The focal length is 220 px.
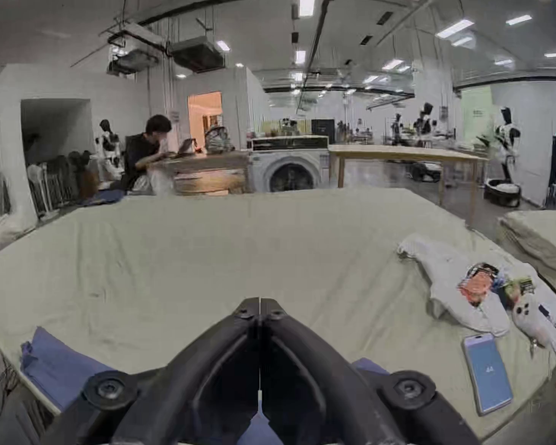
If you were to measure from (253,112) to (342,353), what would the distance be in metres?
7.322

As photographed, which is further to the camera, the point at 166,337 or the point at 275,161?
the point at 275,161

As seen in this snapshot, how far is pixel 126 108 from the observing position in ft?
14.366

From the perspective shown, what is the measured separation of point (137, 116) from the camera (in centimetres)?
482.2

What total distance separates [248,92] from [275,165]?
17.903 ft

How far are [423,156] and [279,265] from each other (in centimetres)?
170.1

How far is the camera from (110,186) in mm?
3069

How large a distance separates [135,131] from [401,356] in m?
6.817

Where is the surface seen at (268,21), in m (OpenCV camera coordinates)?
(-0.141, -6.878, 5.256)

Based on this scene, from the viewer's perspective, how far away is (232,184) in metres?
1.928

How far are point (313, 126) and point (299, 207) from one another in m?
7.785

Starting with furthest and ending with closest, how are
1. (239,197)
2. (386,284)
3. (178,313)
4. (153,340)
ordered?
(239,197) > (386,284) > (178,313) > (153,340)

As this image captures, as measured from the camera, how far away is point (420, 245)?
19.54 inches

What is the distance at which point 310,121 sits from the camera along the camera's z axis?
7632 millimetres

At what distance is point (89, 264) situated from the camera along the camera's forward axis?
48.1 centimetres

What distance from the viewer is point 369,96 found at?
6.927 meters

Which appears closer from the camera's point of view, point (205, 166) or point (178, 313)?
point (178, 313)

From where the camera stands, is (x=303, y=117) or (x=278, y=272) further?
(x=303, y=117)

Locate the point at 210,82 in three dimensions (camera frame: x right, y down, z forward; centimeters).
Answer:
(-202.8, -431.0, 552.4)

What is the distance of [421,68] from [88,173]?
9.364 metres

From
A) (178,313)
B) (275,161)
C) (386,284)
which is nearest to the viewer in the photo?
(178,313)

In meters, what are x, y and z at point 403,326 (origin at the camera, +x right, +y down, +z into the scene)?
(0.225, 0.186, 0.320)

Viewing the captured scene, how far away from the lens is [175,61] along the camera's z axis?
421.6cm
